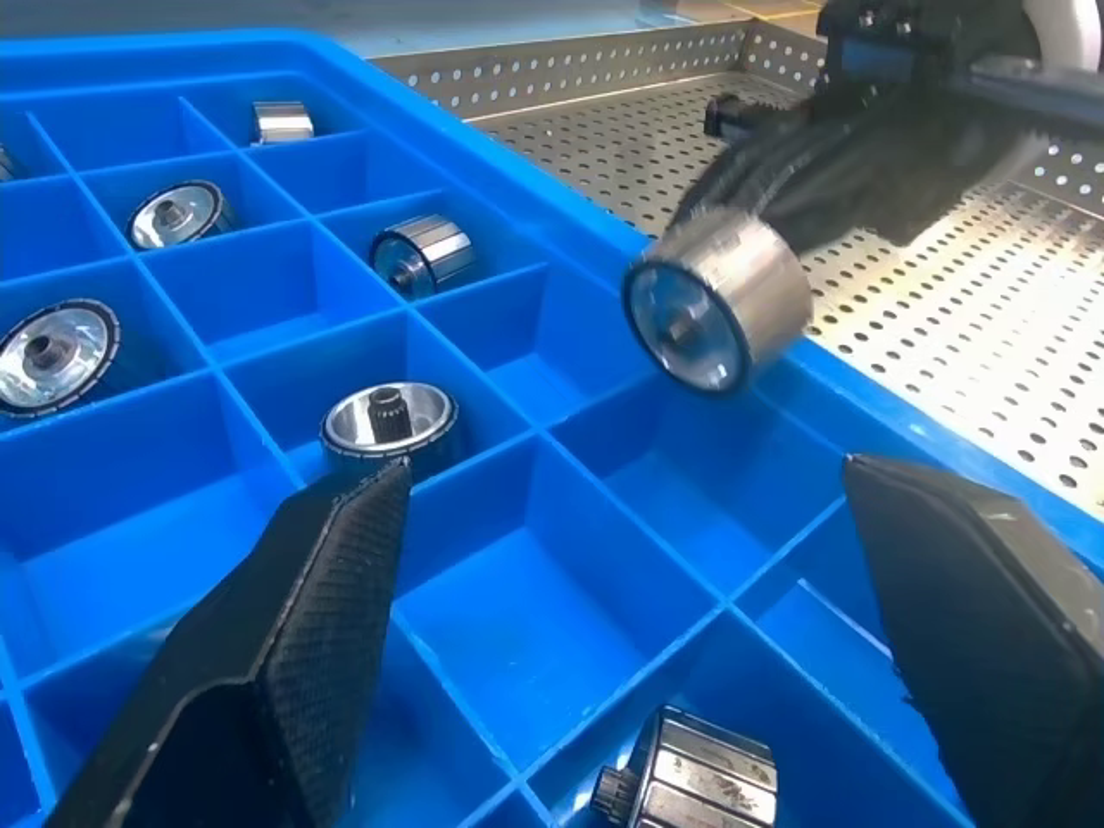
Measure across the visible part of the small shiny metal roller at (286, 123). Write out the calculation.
Real span ≈ 2.1 cm
Endpoints: (256, 123), (311, 123)
Span in the image = 311 − 256 = 55 px
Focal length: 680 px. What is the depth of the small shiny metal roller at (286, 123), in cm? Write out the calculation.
Distance = focal length × real span / span in the image = 680 × 2.1 / 55 = 26.0 cm
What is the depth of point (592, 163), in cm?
40.8
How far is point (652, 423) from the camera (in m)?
0.194
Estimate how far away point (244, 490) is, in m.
0.171
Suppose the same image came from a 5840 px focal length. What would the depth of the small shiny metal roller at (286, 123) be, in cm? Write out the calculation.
Distance = focal length × real span / span in the image = 5840 × 2.1 / 55 = 223.0 cm
